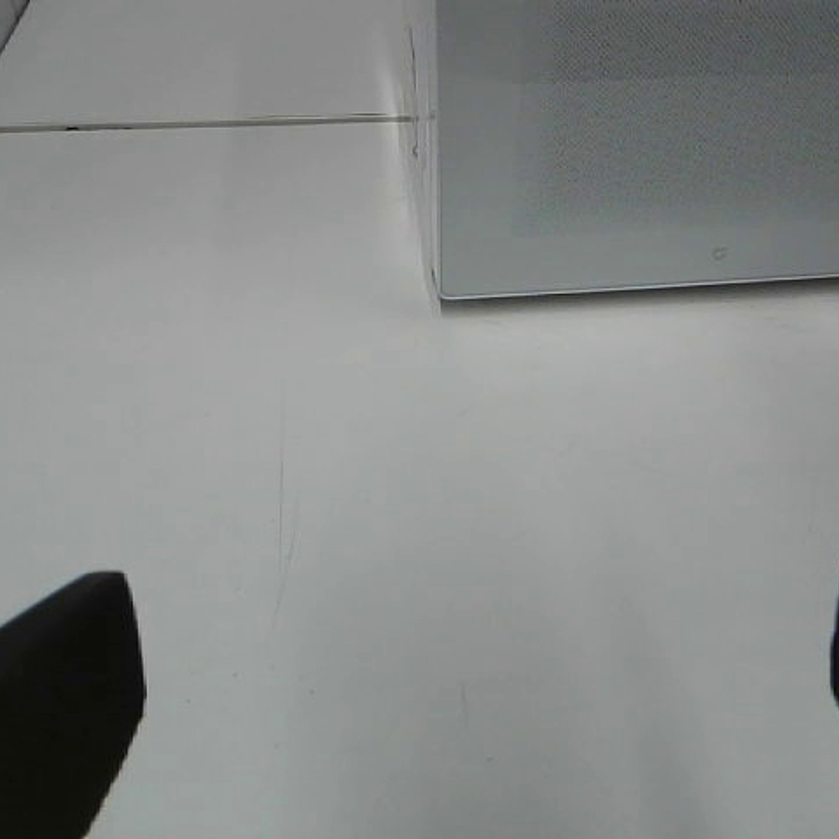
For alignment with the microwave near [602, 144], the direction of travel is right.
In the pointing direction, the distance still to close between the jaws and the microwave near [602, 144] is 14.4 inches.
